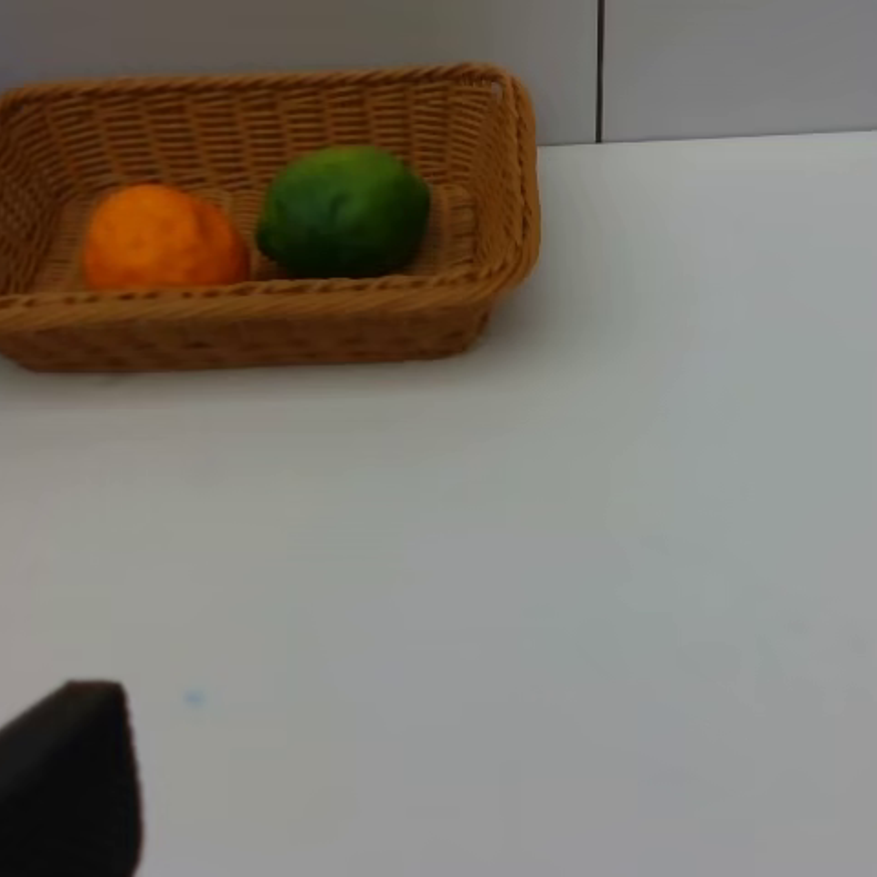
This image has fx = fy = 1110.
Prompt: Lateral shift needed to align the end effector with the mandarin at [161, 236]?
Response: It's 0.154 metres to the left.

Prompt: Could you work out how far sideways the hand needs to shift to line up with the tan basket at [231, 340]?
Response: Close to 0.129 metres to the left.

Prompt: How much more forward travel do the fingers need to be level with the tan basket at [231, 340]?
Response: 0.409 metres along the approach axis.

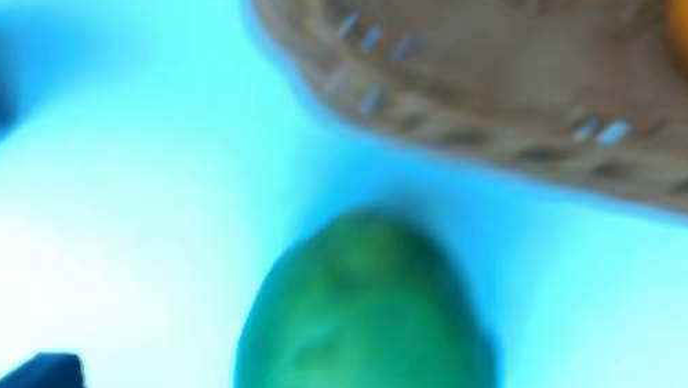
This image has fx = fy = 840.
Prompt: Lateral shift needed to align the end effector with the lime at [361, 372]?
Response: It's 0.006 metres to the left.

Prompt: How much more forward travel do the fingers need to be level with the lime at [361, 372]?
Response: 0.053 metres along the approach axis.

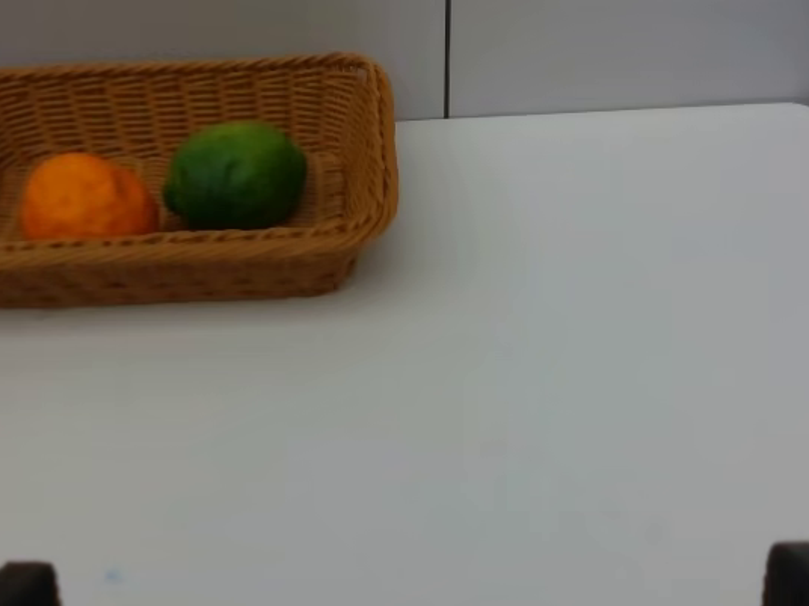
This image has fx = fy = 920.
Prompt: Lateral shift needed to align the end effector with the light tan basket at [127, 278]?
Response: It's 0.136 metres to the left.

Prompt: How much more forward travel do the fingers need to be level with the mandarin at [70, 198]?
Response: 0.407 metres along the approach axis.

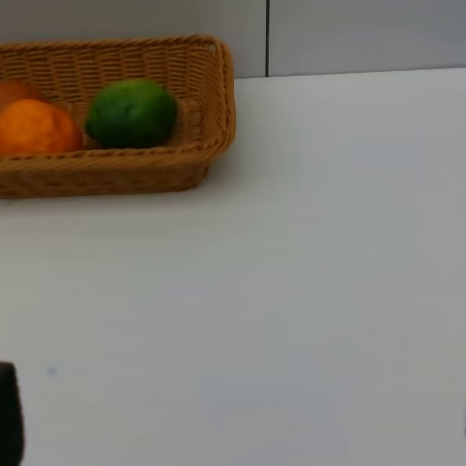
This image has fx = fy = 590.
Prompt: Lateral shift needed to align the end effector with the tan basket at [81, 170]?
Response: It's 0.112 metres to the left.

Prompt: How much more forward travel do the fingers need to be level with the tan basket at [81, 170]?
Response: 0.377 metres along the approach axis.

